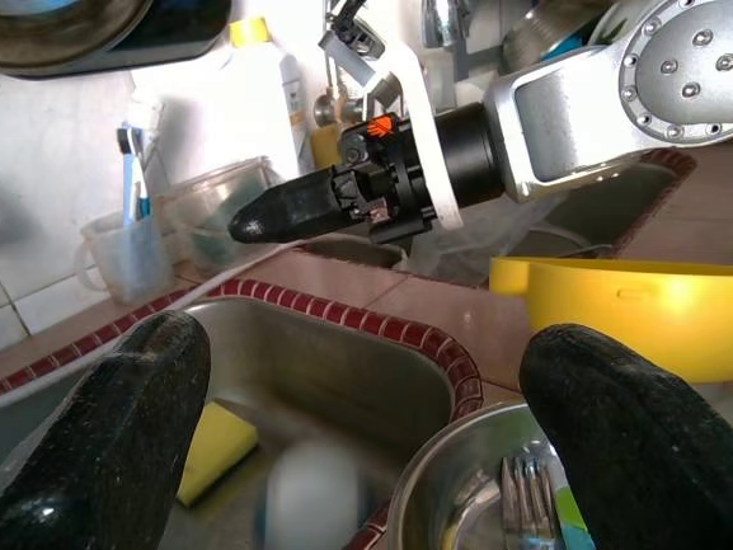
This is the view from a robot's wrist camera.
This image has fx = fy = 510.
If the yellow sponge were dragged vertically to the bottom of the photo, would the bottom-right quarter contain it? no
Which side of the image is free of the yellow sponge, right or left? right
